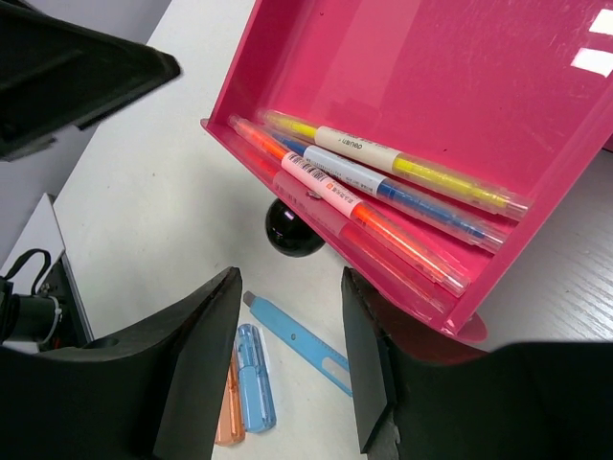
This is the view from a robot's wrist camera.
Estimate how far from the lens the surface at [373, 343] is. (Unit: cm)
approximately 8.4cm

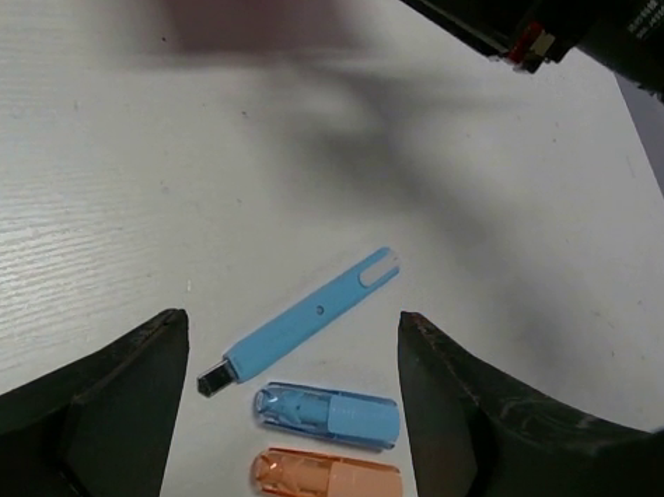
Estimate how far from the lens the surface at [331, 496] is. (Unit: cm)
approximately 26.2cm

